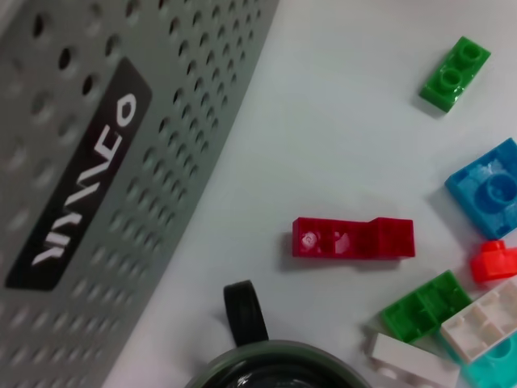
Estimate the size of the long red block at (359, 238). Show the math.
Real span ≈ 4.9 cm
Opposite edges: (292, 238), (413, 238)
Span in the image = 413 - 292 = 121 px
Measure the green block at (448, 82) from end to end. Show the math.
Real span ≈ 3.2 cm
Opposite edges: (432, 104), (476, 44)
Span in the image = √((476 - 432)² + (104 - 44)²) = 74 px
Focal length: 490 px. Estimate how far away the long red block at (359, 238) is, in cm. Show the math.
Depth = focal length · real span / span in the image = 490 · 4.9 / 121 = 19.8 cm
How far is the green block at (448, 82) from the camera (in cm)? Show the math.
Depth = focal length · real span / span in the image = 490 · 3.2 / 74 = 21.2 cm
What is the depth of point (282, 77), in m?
0.235
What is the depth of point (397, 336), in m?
0.194
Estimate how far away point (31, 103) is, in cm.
9.4
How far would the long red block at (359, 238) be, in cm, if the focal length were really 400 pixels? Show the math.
Depth = focal length · real span / span in the image = 400 · 4.9 / 121 = 16.2 cm
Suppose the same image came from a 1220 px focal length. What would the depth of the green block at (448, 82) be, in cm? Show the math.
Depth = focal length · real span / span in the image = 1220 · 3.2 / 74 = 52.8 cm
